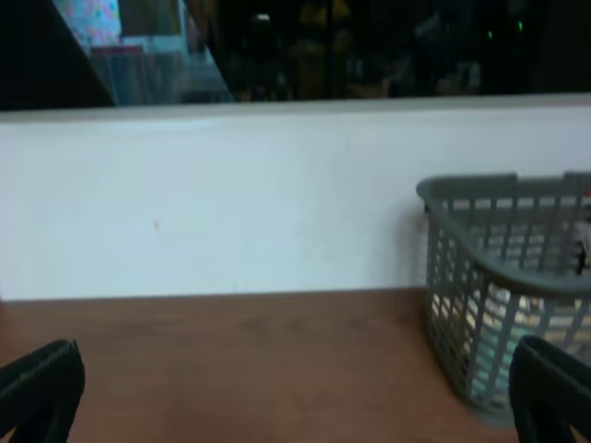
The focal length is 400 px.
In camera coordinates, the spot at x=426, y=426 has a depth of 566 mm.
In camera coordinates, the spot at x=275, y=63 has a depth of 687 mm.
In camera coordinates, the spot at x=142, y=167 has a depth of 705 mm.
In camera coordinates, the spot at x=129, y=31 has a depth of 645 mm.
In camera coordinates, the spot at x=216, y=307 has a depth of 796 mm.
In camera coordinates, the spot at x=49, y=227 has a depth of 740 mm.
